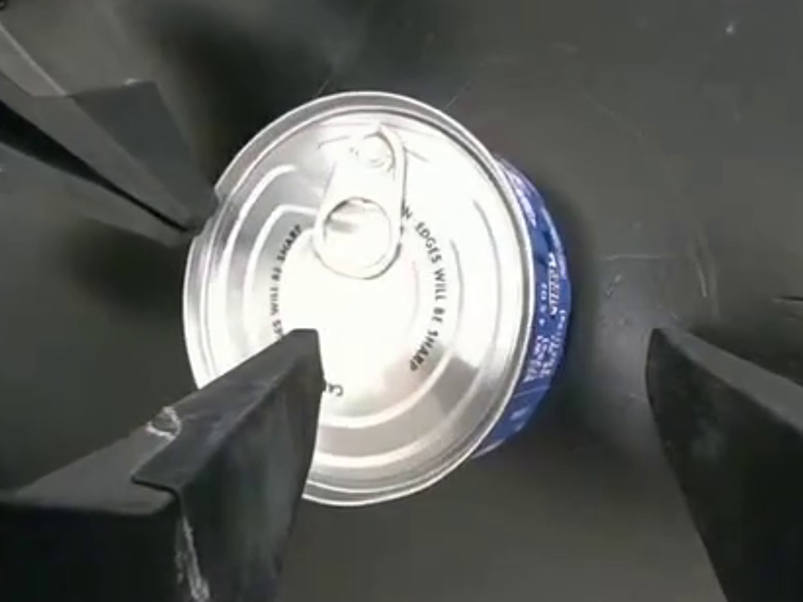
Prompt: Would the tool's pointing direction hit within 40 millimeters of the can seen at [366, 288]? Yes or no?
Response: yes

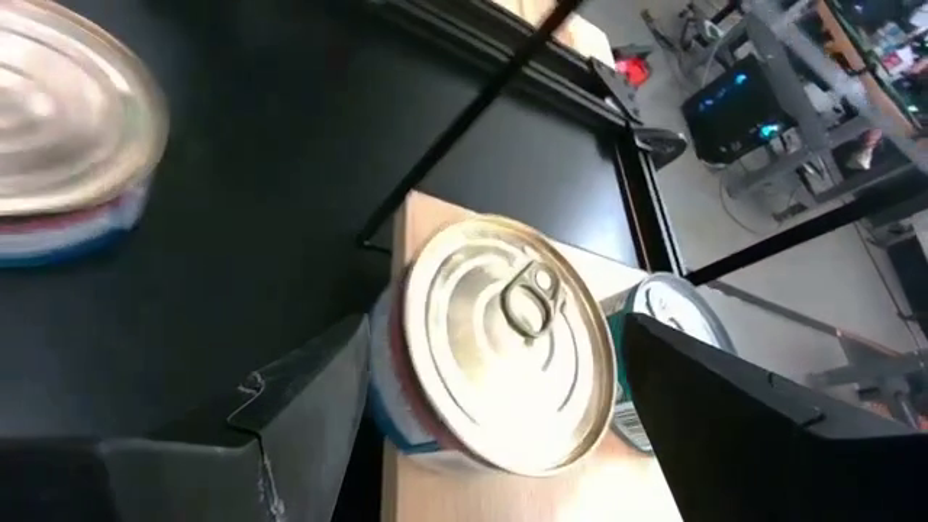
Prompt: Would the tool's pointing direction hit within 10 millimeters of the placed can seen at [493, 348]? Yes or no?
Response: no

